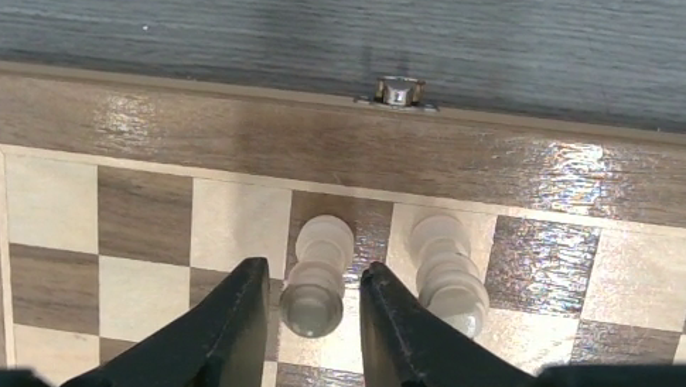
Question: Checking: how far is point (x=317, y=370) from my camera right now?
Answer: 0.199m

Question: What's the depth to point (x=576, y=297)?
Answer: 0.187m

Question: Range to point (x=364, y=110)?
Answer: 0.178m

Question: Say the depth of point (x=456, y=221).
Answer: 0.182m

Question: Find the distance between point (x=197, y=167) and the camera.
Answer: 0.185m

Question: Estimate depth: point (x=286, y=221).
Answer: 0.187m

